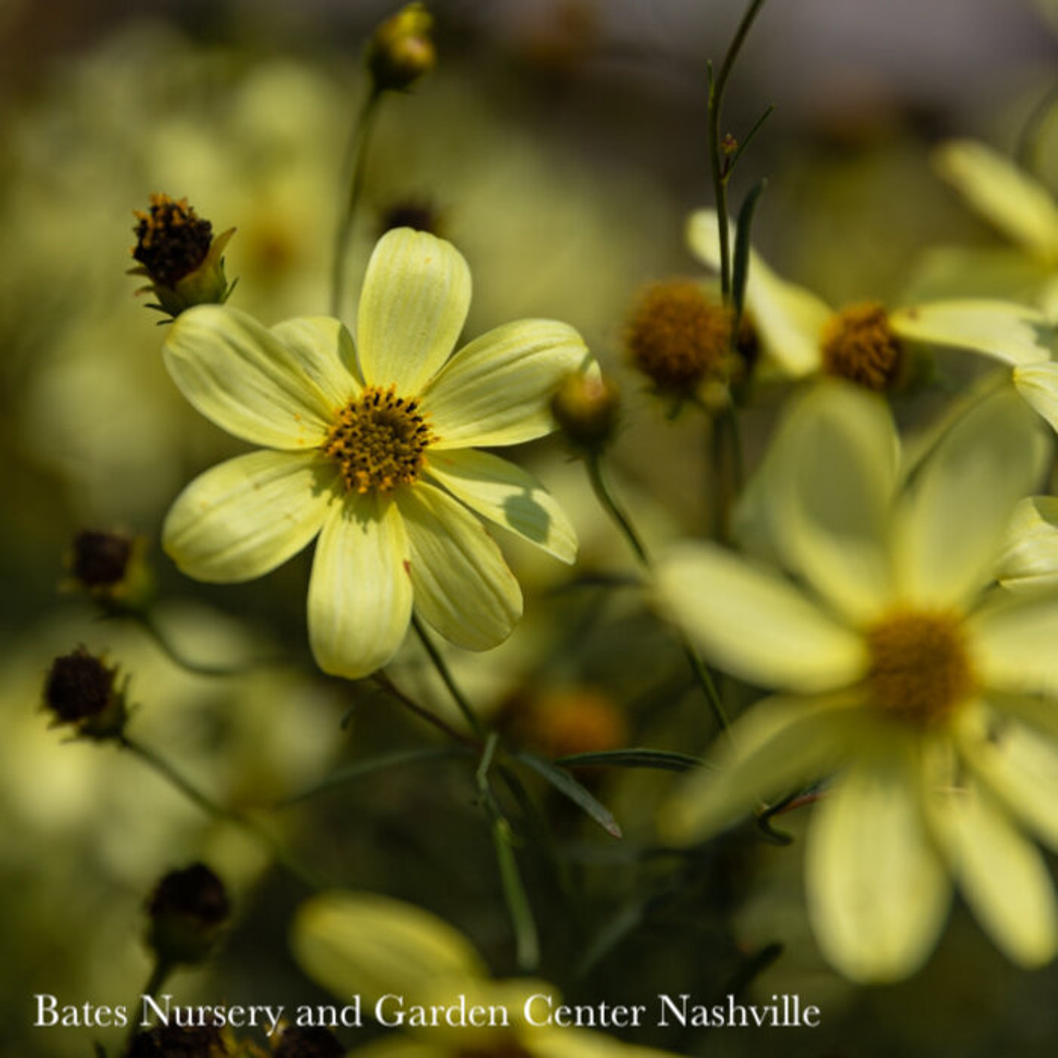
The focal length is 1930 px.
[request] Hey, how wide's the yellow flower petal at [875, 872]?
[reply] 0.011 m wide.
[request] Give me the longest visible dimension of the yellow flower petal at [875, 872].
[reply] I'd say 0.018 m.
[request] How much is the distance from the yellow flower petal at [875, 872] to the slender green leaf at [632, 759]?
[reply] approx 0.033 m
[request] how far away is the flower head at [890, 682] from the camera in this shot
[reply] It's 0.163 m away.
[request] length the flower head at [890, 682] please
[reply] Around 0.048 m, longest side.
